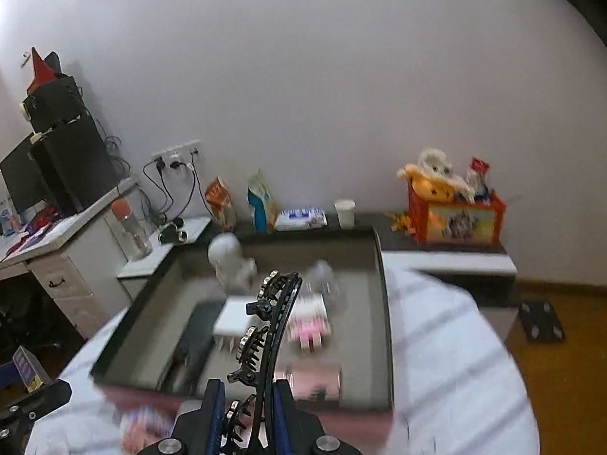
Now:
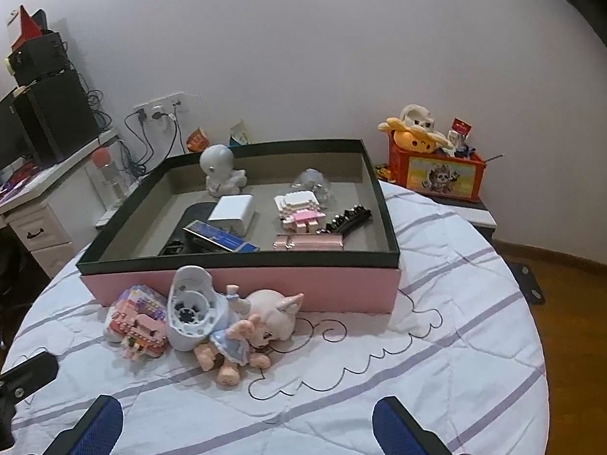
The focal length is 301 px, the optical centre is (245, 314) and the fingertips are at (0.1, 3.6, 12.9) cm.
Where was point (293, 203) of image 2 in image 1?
[300, 315]
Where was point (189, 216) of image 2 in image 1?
[197, 317]
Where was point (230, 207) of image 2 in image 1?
[234, 318]
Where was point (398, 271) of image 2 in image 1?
[393, 410]
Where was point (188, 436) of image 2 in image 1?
out of view
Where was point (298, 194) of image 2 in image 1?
[305, 303]
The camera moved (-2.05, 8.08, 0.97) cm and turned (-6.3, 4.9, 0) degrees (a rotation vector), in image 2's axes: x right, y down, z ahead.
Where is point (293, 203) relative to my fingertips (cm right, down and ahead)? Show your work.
Match in image 1: (300, 315)
Lens distortion: too large to triangulate
Estimated depth ≈ 28.4 cm
Right of the camera ≈ 4.8 cm
Down from the camera ≈ -11.1 cm
From the fingertips = (right, down, depth) - fingertips = (4.8, -11.1, 28.4) - (0.1, 3.6, 12.9) = (4.7, -14.7, 15.5) cm
If I closed now, would that point be between the fingertips? no
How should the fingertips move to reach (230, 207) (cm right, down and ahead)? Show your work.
Match in image 1: (234, 318)
Lens distortion: small
Without the rotation = (234, 318) rotated by (6.3, -4.9, 0) degrees = (208, 285)
Parallax in y = 285 - 207 = 78 px
Pixels from centre = 285 - 314 = -29 px
Depth = (focal length × move down - pixels from centre × move ahead) / parallax = (301 × 8.08 - (-29) × 0.97) / 78 = (2432.08 - (-28.13)) / 78 = 2460.21 / 78 = 31.5 cm
Right of the camera ≈ -1.7 cm
Down from the camera ≈ -11.7 cm
From the fingertips = (right, down, depth) - fingertips = (-1.7, -11.7, 31.5) - (0.1, 3.6, 12.9) = (-1.8, -15.3, 18.6) cm
If I closed now, would that point be between the fingertips? no
